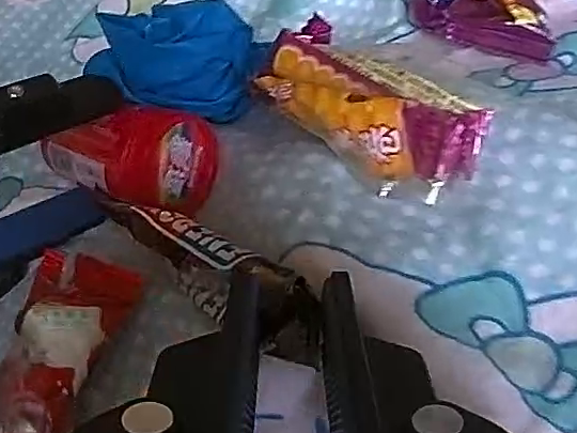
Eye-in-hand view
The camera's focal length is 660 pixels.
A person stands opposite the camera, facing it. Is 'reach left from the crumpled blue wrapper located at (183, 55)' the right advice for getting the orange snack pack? Yes
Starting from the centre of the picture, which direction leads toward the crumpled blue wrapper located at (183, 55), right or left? Left
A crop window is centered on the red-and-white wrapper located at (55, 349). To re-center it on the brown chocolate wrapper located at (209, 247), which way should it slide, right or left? Right
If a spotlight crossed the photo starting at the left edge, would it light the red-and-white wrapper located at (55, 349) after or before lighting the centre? Before
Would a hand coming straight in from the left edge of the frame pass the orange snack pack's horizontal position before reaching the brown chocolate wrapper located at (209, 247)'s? No
